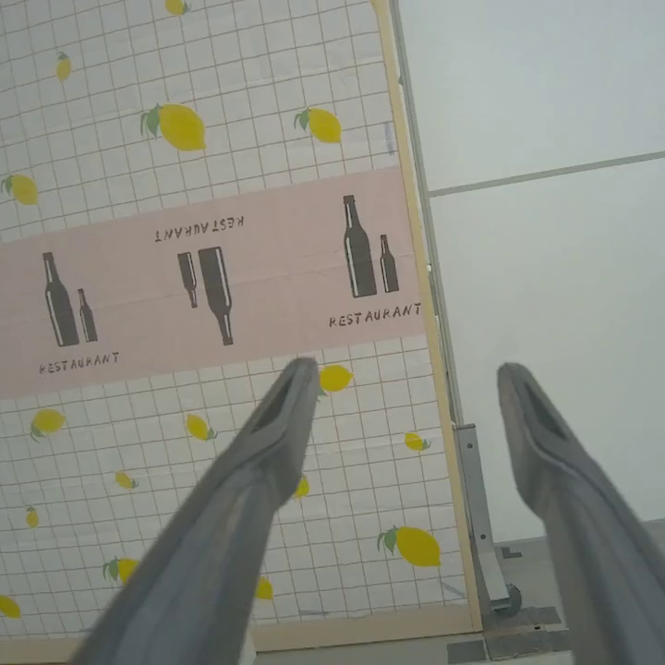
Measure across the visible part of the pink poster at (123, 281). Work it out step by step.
Real size: about 30.1 cm
Endpoints: (114, 221), (139, 376)
Apparent size = sqrt((139 - 114)^2 + (376 - 221)^2) = 157 px
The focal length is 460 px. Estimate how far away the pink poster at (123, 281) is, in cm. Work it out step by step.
Distance = focal length * real size / apparent size = 460 * 30.1 / 157 = 88.2 cm
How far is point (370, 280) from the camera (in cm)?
84.4
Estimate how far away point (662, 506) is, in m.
1.03
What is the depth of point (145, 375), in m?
0.89
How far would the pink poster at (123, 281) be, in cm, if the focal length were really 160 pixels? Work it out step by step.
Distance = focal length * real size / apparent size = 160 * 30.1 / 157 = 30.7 cm
